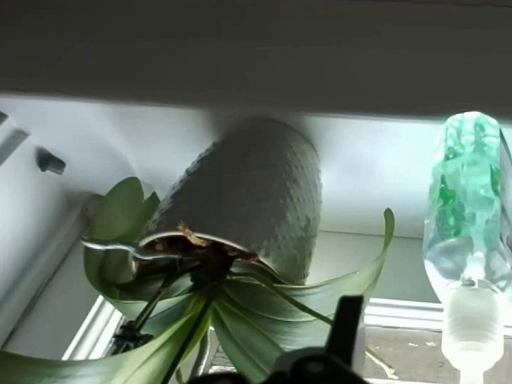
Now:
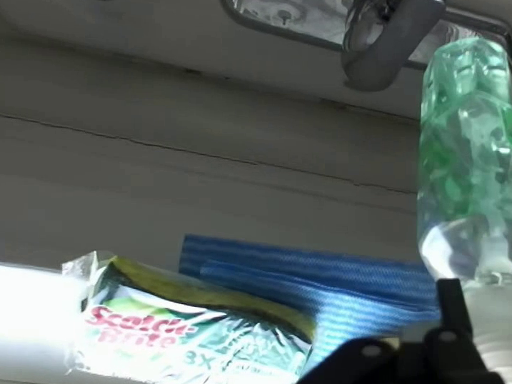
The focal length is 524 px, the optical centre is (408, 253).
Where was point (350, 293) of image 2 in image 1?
out of view
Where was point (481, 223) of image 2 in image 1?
moved
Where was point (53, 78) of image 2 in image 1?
out of view
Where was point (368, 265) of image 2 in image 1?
out of view
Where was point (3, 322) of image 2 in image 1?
hidden
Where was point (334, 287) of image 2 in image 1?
out of view
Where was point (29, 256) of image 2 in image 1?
[503, 112]
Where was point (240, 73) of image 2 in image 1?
out of view
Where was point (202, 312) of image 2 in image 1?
out of view
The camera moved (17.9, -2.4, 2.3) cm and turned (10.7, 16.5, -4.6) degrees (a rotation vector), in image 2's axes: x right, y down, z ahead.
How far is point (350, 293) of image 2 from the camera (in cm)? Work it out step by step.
Match in image 1: out of view, so can't triangulate
Depth ≈ 30.3 cm
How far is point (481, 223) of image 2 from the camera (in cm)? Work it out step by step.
Match in image 1: it moved, so can't triangulate
Depth ≈ 18.0 cm
